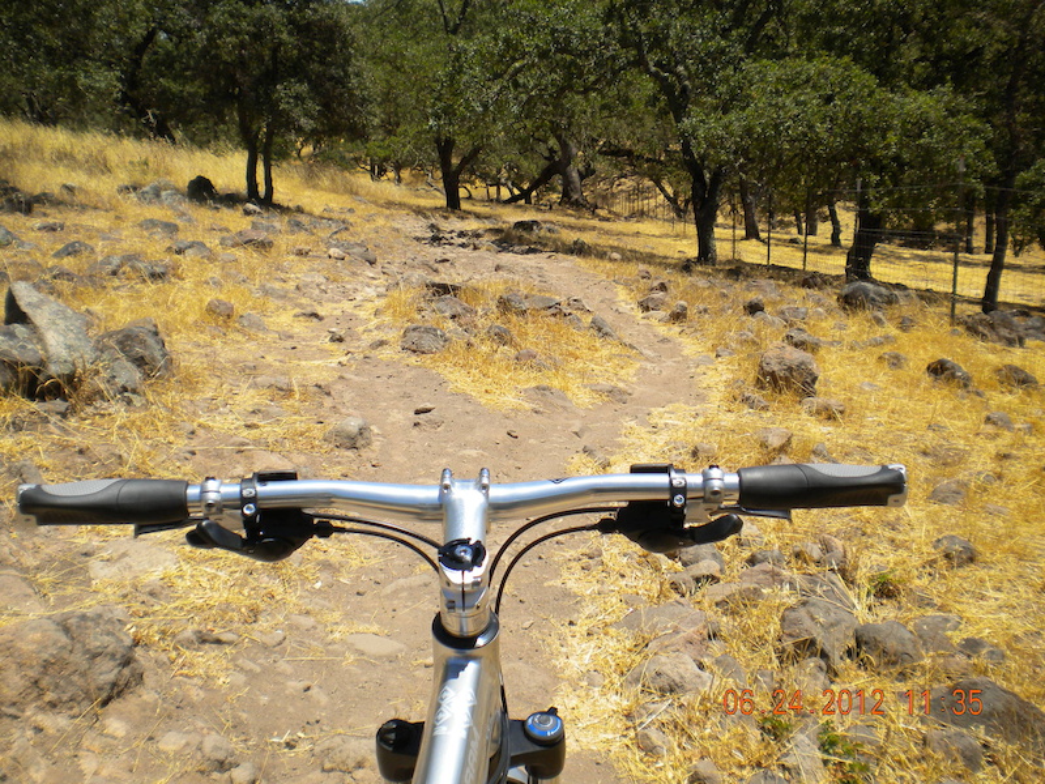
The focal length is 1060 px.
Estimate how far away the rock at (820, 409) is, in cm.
601.3
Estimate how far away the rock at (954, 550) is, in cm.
350.0
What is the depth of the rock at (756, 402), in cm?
565.0
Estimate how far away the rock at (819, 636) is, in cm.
286.0
